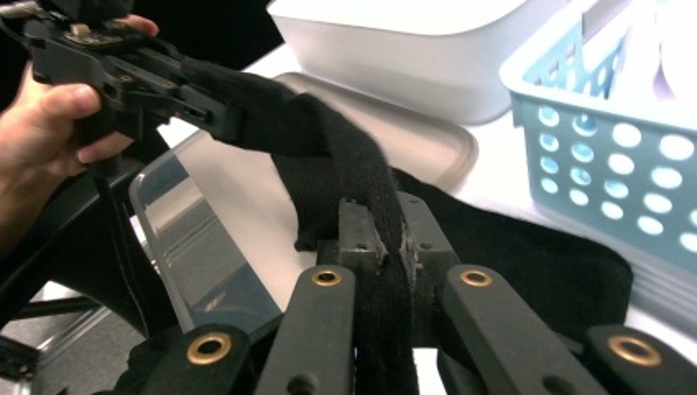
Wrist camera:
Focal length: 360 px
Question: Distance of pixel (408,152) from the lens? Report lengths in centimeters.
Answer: 27.4

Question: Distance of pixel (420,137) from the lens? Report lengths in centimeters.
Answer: 28.1

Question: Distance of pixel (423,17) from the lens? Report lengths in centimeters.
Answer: 32.7

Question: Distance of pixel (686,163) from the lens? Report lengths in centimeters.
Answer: 12.2

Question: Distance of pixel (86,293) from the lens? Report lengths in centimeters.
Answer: 43.8

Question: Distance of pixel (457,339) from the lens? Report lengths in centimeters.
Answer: 6.6

